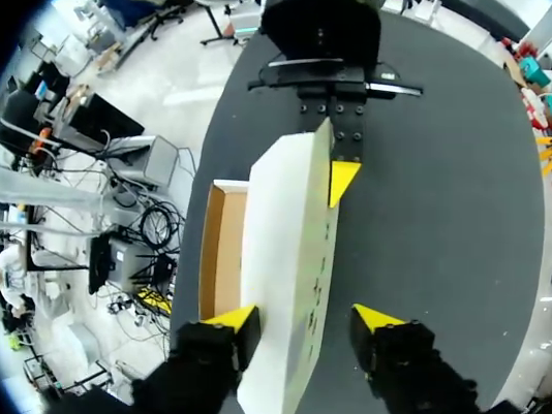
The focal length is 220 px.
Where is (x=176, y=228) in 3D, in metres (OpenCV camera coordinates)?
(-0.506, 0.100, 1.009)

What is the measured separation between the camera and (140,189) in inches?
39.86

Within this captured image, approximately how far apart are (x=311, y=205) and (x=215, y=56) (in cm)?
178.5

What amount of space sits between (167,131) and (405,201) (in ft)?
4.705

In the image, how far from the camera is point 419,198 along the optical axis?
25.0 centimetres

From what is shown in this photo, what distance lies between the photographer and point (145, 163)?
87.6 centimetres

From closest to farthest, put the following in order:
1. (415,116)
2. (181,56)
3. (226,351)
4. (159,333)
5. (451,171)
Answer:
(226,351)
(451,171)
(415,116)
(159,333)
(181,56)

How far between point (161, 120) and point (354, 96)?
5.093 feet

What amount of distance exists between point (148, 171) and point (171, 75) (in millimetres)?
1080

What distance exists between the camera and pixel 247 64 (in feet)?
1.106

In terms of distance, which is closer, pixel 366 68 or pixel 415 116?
pixel 366 68

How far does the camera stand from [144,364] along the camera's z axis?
1.066m

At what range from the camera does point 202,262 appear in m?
0.254

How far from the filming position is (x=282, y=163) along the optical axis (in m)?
0.119

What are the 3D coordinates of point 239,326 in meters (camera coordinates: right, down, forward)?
(-0.017, 0.052, 0.084)

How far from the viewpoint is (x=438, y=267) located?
22.9cm

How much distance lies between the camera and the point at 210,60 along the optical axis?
1349 mm

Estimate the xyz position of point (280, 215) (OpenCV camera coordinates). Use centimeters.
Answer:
(0.3, 0.4, 11.7)

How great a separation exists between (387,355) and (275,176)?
0.339 feet

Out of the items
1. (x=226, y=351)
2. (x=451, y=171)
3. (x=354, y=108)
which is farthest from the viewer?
(x=451, y=171)

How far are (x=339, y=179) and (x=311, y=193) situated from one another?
0.039 meters

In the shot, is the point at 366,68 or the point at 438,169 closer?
the point at 366,68
